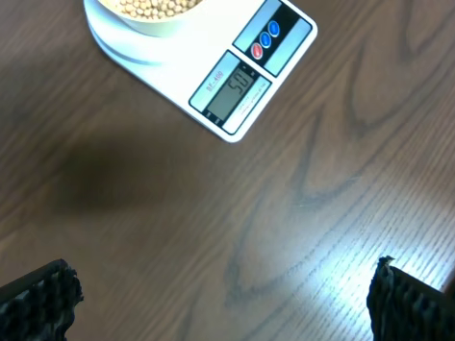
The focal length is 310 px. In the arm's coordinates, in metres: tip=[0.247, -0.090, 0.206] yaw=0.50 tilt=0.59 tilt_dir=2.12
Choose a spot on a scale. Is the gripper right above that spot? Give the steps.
Scale: at (217, 67)
Spot straight below the gripper: (231, 237)
Offset right in the picture ~ -0.014 m
Offset up in the picture ~ 0.165 m
Picture right, in the arm's axes = (cos(yaw), sin(yaw)) = (cos(0.50), sin(0.50)) = (0.878, 0.479)
Picture up, in the arm's axes = (-sin(yaw), cos(yaw)) = (-0.479, 0.878)
Move = offset right * picture right + offset up * picture up = -0.014 * (0.878, 0.479) + 0.165 * (-0.479, 0.878) = (-0.091, 0.138) m
Goal = tip + move = (0.247, -0.090) + (-0.091, 0.138) = (0.156, 0.048) m
Distance to move = sqrt((-0.091)**2 + 0.138**2) = 0.165 m
Lined up (within 0.02 m)? 0.165 >= 0.02, so no
